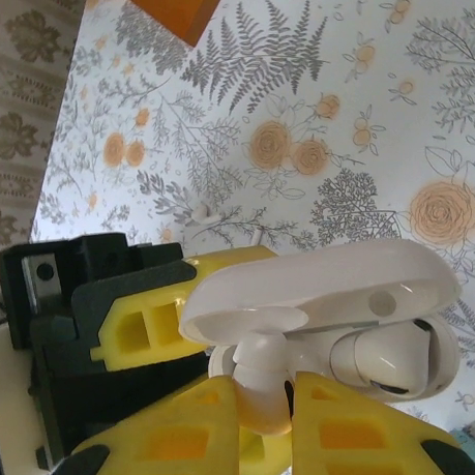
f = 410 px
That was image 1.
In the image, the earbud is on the right.
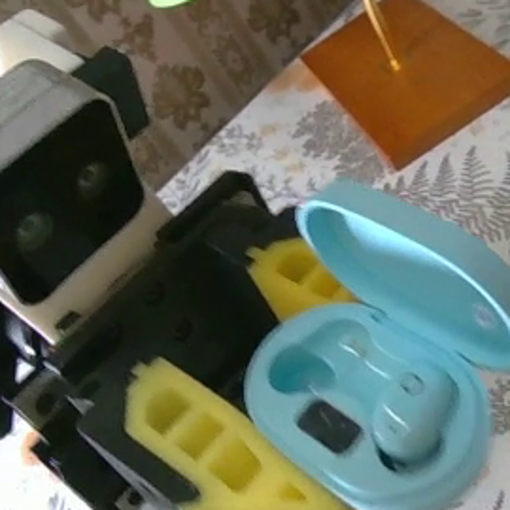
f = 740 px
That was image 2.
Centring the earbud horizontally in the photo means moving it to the left.
